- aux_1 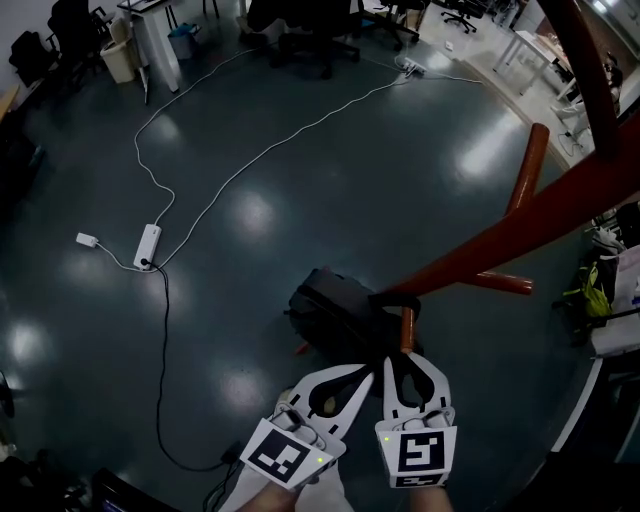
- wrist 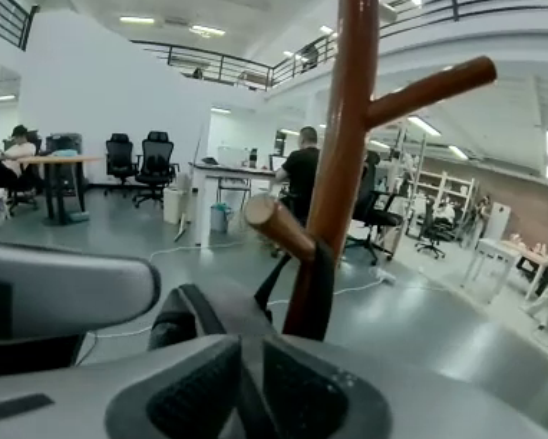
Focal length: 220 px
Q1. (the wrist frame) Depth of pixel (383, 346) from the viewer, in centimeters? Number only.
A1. 109

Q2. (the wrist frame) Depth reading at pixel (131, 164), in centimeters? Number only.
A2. 310

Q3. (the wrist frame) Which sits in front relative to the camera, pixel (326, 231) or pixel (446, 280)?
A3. pixel (326, 231)

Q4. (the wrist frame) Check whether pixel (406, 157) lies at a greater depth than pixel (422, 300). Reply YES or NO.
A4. YES

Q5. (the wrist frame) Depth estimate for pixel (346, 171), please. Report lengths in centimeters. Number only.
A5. 15

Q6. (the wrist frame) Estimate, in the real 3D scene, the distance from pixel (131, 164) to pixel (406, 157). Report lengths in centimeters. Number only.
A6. 410

